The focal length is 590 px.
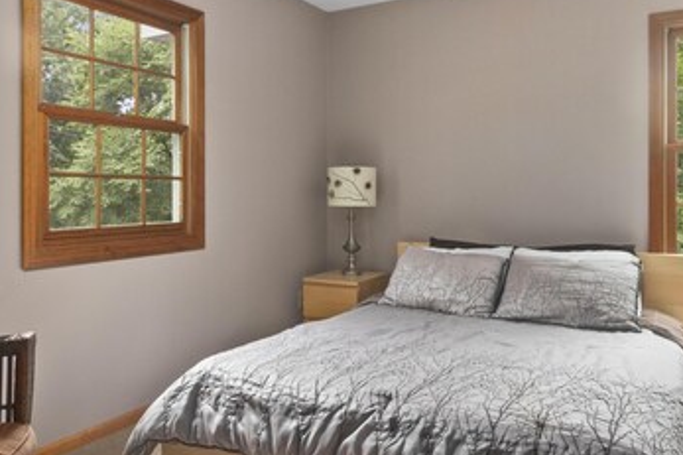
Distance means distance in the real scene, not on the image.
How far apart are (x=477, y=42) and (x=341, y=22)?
1.14 metres

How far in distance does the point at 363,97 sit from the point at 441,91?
640mm

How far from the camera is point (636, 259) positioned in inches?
126

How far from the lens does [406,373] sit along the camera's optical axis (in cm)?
210

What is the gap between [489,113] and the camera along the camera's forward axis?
3985 mm

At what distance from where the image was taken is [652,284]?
336 cm

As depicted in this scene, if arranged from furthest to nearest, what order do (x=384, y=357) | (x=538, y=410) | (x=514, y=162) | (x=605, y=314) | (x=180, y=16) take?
(x=514, y=162) > (x=180, y=16) > (x=605, y=314) > (x=384, y=357) > (x=538, y=410)

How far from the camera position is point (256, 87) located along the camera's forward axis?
3.89 metres

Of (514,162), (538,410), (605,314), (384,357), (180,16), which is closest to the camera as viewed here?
(538,410)

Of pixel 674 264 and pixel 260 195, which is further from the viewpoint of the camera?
pixel 260 195

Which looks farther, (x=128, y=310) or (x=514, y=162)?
(x=514, y=162)

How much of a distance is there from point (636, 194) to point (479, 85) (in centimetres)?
124

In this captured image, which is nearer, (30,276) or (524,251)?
(30,276)

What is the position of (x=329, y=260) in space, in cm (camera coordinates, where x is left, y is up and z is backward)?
(9, -26, -469)

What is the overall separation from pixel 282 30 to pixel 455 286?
2.22 m

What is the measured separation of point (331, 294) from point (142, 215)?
1344 mm

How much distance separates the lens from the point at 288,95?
13.8ft

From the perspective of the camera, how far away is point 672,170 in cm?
352

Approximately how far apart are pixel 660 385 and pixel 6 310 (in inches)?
101

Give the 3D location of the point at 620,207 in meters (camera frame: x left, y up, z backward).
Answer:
(-1.72, 0.12, -3.59)

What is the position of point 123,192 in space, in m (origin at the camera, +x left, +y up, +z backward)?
(1.16, 0.19, -3.12)

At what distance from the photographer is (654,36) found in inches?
137

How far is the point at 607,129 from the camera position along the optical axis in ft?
11.9
